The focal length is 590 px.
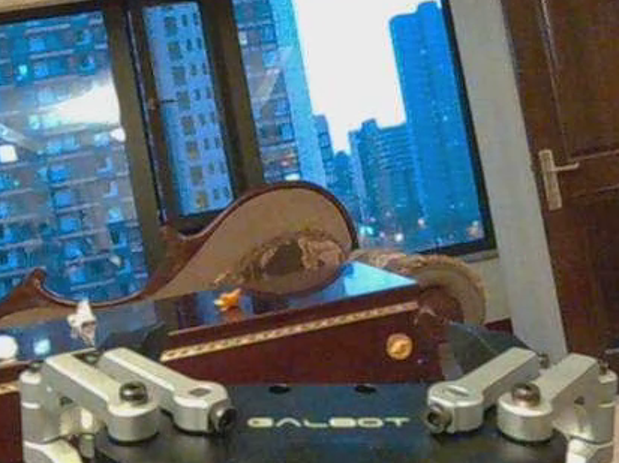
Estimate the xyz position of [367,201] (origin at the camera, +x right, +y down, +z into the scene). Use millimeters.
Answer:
(332, -176, 3381)

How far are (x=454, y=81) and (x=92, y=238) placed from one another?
2254mm

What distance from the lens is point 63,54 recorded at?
9.998 ft

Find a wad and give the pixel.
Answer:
[81, 318]

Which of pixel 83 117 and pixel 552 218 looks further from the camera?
pixel 83 117

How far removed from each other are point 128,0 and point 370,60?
54.14 inches

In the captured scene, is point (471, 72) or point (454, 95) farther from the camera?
point (454, 95)

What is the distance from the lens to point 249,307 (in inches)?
39.79

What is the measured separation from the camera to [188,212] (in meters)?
3.122

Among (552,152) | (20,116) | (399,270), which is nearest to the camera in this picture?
(399,270)

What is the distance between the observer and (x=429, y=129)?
3439 millimetres

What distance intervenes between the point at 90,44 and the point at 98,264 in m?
1.199

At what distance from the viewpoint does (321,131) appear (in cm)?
330.8

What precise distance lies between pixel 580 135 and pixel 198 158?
6.095 feet

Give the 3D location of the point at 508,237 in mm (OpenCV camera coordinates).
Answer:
(893, 23, 2685)

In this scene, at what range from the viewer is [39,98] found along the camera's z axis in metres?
3.033

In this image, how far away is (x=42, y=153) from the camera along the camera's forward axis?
305.0 cm

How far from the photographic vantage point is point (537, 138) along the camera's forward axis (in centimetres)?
229.4
